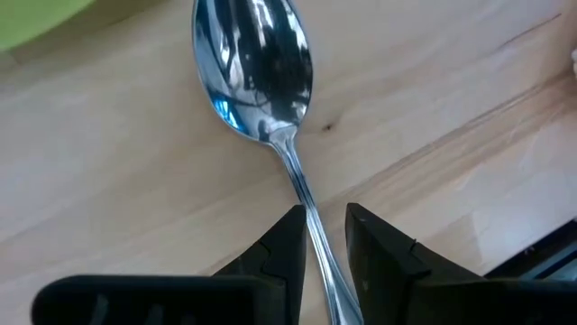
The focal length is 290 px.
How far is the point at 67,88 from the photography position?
0.102 m

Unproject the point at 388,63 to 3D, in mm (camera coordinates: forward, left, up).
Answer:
(133, -45, 47)

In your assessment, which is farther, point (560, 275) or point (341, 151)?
point (560, 275)

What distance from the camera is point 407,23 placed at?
0.131 m

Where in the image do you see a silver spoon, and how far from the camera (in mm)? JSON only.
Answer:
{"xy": [252, 73], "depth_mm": 112}

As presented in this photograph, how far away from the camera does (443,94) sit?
14.5 centimetres

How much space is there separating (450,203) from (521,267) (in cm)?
8.3

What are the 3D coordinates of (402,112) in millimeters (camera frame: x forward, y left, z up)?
(141, -54, 26)

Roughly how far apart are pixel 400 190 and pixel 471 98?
6.1 centimetres

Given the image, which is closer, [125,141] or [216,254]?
[125,141]

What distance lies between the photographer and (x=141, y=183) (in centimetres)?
11.7

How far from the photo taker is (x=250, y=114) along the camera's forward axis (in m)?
0.115

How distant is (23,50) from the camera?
9.6 centimetres

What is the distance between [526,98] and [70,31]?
0.215 meters

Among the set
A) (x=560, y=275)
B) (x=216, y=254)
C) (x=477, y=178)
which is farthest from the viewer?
(x=560, y=275)

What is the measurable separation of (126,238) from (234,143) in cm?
6.0

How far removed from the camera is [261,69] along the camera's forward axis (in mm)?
112

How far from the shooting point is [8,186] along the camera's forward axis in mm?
106
